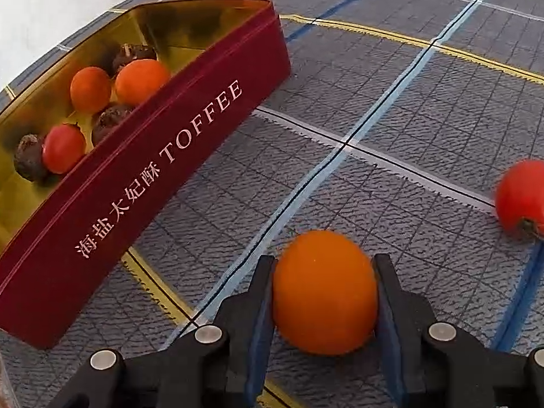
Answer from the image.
gripper opening for the orange fruit at <325, 291>	3.0 cm
the orange fruit at <325, 291> compared to the checked tablecloth at <442, 106>, nearer	the orange fruit
